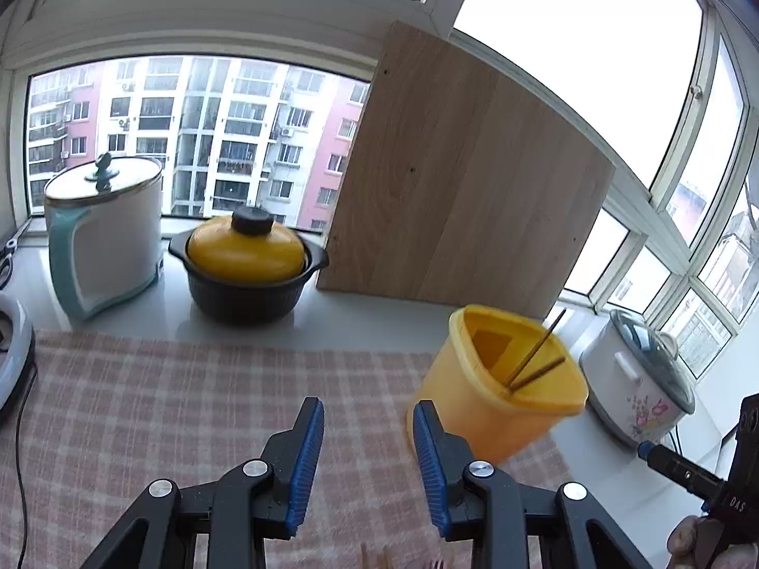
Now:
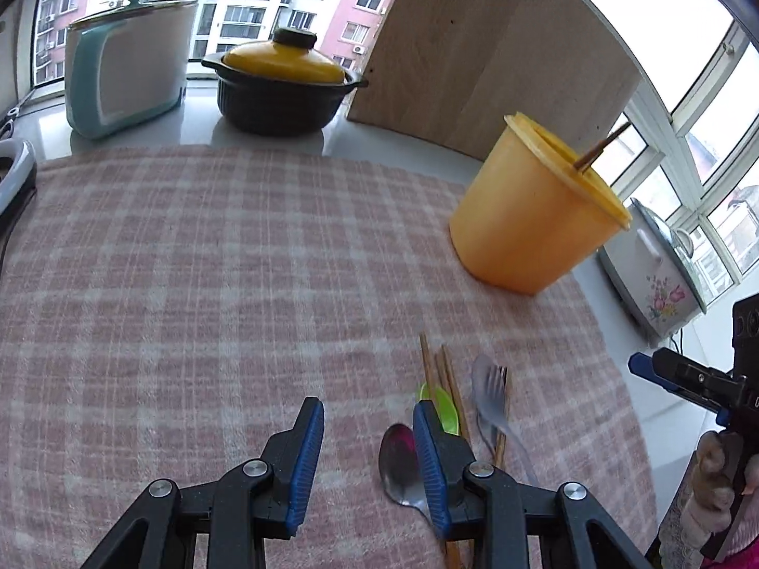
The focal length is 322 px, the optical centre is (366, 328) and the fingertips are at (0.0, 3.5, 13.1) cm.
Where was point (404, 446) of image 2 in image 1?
out of view
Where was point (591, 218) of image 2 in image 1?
[533, 420]
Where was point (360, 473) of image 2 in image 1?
out of view
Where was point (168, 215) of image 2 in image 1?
[150, 430]
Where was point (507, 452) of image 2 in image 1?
out of view
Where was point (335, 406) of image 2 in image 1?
out of view
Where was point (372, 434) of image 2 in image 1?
out of view
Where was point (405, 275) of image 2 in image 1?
[356, 483]
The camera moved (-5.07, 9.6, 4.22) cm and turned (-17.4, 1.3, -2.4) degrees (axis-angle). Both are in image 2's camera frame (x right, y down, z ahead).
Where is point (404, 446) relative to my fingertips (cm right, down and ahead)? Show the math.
Same point in image 1: out of view, so can't triangulate
Estimated depth ≈ 17.5 cm
Right of the camera ≈ 2.2 cm
Down from the camera ≈ 6.8 cm
From the fingertips = (right, down, depth) - fingertips = (2.2, 6.8, 17.5) - (0.0, 3.5, 13.1) = (2.2, 3.3, 4.4) cm
Would the fingertips close on that exact spot? no
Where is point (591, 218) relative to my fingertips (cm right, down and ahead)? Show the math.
Same point in image 1: (533, 420)
Lens distortion: too large to triangulate
Estimated depth ≈ 19.6 cm
Right of the camera ≈ 17.7 cm
Down from the camera ≈ -8.6 cm
From the fingertips = (right, down, depth) - fingertips = (17.7, -8.6, 19.6) - (0.0, 3.5, 13.1) = (17.7, -12.1, 6.5) cm
Would the fingertips close on that exact spot? no
